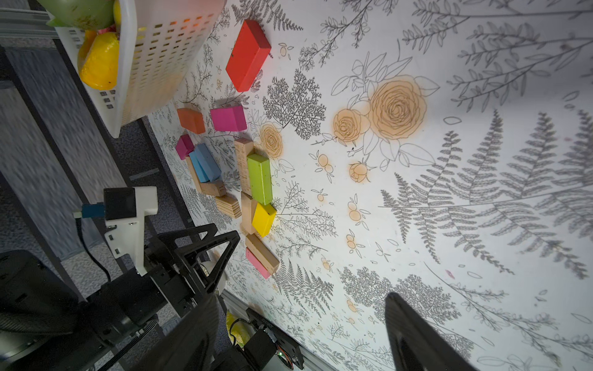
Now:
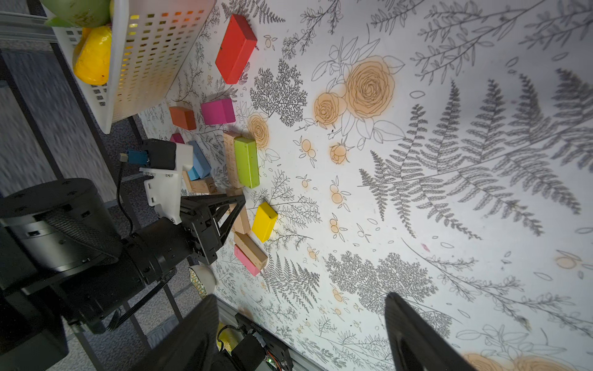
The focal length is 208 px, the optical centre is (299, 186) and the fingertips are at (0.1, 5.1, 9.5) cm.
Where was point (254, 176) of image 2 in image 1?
[267, 193]
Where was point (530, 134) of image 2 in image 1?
[584, 176]
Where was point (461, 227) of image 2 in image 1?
[492, 260]
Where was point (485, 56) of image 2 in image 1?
[537, 86]
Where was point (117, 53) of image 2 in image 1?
[125, 65]
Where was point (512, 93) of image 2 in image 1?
[567, 129]
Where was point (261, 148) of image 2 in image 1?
[274, 157]
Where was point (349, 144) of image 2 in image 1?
[371, 163]
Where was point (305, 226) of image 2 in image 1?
[319, 238]
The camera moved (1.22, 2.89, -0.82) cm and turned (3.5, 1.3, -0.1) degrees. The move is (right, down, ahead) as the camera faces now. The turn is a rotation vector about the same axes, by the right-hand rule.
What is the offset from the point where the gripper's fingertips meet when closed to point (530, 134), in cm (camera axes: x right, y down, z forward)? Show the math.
Same point in image 1: (584, 176)
Lens distortion: small
Without the rotation = (584, 176) rotated by (-3.5, -1.3, 0.1) degrees = (571, 189)
Shift in y = 189 − 134 = 55 px
Pixels from centre = 189 − 186 = 3 px
Depth = (focal length × move down − pixels from centre × move ahead) ÷ shift = (208 × 2.89 − 3 × (-0.82)) ÷ 55 = (601.12 − (-2.46)) ÷ 55 = 603.58 ÷ 55 = 11.0 cm
Right of the camera ≈ 12.3 cm
Down from the camera ≈ -2.6 cm
From the fingertips = (right, down, depth) − fingertips = (12.3, -2.6, 11.0) − (0.1, 5.1, 9.5) = (12.2, -7.7, 1.5) cm
Between the fingers? no
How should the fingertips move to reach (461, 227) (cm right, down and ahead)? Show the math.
Same point in image 1: (492, 260)
Lens distortion: small
Without the rotation = (492, 260) rotated by (-3.5, -1.3, 0.1) degrees = (488, 273)
Shift in y = 273 − 227 = 46 px
Pixels from centre = 273 − 186 = 87 px
Depth = (focal length × move down − pixels from centre × move ahead) ÷ shift = (208 × 2.89 − 87 × (-0.82)) ÷ 46 = (601.12 − (-71.34)) ÷ 46 = 672.46 ÷ 46 = 14.6 cm
Right of the camera ≈ 11.4 cm
Down from the camera ≈ 2.7 cm
From the fingertips = (right, down, depth) − fingertips = (11.4, 2.7, 14.6) − (0.1, 5.1, 9.5) = (11.3, -2.4, 5.1) cm
Between the fingers? no
